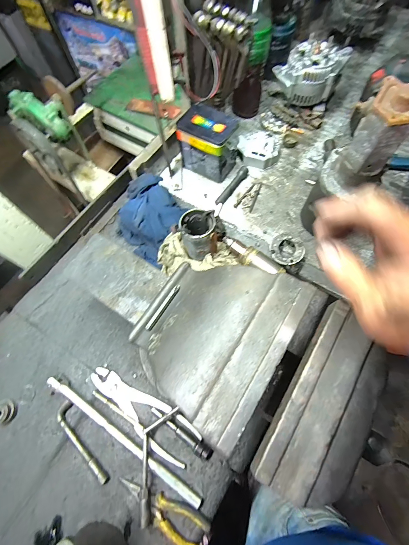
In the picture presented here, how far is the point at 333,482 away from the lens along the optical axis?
0.799 ft

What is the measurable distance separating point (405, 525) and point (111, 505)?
3.994 feet

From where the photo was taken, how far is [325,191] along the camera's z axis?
0.49 meters

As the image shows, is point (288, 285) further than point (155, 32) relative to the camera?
No

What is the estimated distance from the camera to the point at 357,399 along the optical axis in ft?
0.87

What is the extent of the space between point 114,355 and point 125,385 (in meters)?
0.07

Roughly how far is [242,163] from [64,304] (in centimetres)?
56.7

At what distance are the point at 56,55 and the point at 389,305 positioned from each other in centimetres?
190.6

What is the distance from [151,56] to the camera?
0.39m

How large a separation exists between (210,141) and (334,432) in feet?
1.84

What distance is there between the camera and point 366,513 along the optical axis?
102.4 cm

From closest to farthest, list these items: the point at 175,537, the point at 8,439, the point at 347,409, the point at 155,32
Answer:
the point at 347,409
the point at 155,32
the point at 175,537
the point at 8,439

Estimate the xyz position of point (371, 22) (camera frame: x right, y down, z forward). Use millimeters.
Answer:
(487, -729, 755)

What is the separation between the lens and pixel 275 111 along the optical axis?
2.314ft

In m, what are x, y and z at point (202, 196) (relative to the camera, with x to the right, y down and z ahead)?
(-0.005, -0.193, 0.661)

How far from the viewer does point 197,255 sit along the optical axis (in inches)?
22.47

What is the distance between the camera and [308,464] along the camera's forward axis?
9.38 inches

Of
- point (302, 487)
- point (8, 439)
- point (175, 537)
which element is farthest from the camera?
point (8, 439)

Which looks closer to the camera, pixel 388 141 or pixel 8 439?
pixel 388 141

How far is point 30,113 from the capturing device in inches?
26.03

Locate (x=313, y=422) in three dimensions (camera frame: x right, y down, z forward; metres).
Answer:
(0.106, 0.145, 0.251)

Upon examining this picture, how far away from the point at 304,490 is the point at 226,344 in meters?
0.14
